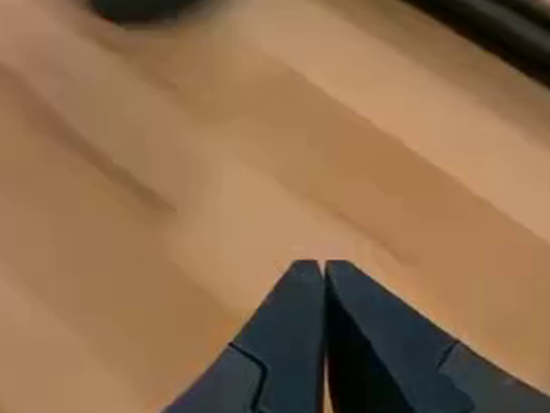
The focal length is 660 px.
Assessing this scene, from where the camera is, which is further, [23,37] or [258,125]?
[23,37]

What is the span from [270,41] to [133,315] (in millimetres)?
120

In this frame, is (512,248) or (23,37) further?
(23,37)

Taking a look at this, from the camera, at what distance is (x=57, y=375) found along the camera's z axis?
22.6 cm

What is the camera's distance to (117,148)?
0.25 m

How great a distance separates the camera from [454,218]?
9.18 inches

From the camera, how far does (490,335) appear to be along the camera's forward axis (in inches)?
8.63

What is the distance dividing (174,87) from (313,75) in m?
0.06

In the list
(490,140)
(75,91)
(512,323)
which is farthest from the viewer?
(75,91)

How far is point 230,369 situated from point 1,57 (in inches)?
9.58

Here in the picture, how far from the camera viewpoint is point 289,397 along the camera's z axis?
6.4 cm

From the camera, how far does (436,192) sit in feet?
0.78

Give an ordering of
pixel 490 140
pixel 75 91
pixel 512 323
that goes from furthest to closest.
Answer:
1. pixel 75 91
2. pixel 490 140
3. pixel 512 323

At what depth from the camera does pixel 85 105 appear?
0.854ft

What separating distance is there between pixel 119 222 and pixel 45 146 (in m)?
0.05

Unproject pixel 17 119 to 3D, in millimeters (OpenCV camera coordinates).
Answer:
(-103, -35, 261)

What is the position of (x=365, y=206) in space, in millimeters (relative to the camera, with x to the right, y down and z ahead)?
(33, 0, 237)

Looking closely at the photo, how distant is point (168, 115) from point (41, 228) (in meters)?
0.06

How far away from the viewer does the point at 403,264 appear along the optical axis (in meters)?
0.23

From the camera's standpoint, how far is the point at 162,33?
26.9cm

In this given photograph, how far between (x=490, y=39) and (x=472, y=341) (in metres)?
0.12

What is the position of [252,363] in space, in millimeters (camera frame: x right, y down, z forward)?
(-2, 17, 71)
